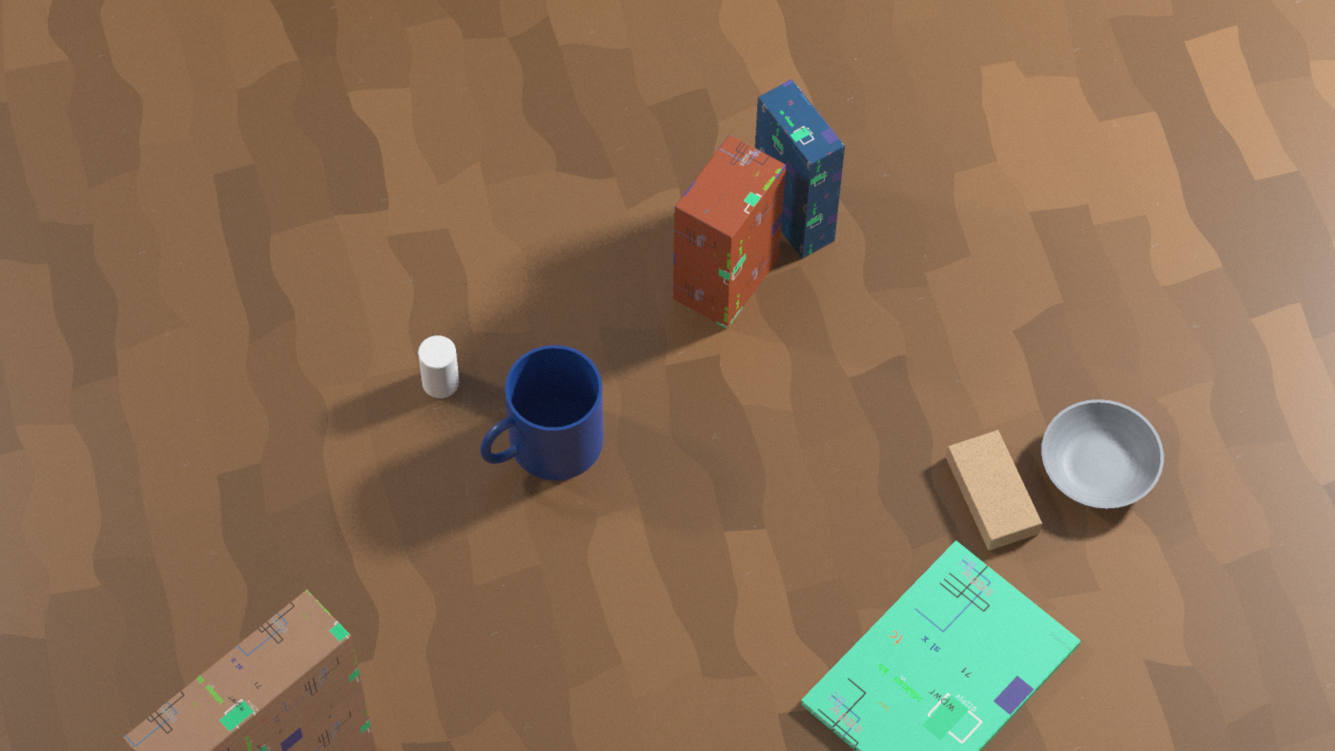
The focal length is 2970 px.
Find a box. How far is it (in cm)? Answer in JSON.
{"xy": [993, 490], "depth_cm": 280.8}
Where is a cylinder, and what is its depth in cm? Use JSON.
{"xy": [439, 367], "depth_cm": 282.3}
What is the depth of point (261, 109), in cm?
303.6
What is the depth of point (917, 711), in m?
2.714
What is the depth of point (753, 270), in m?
2.893
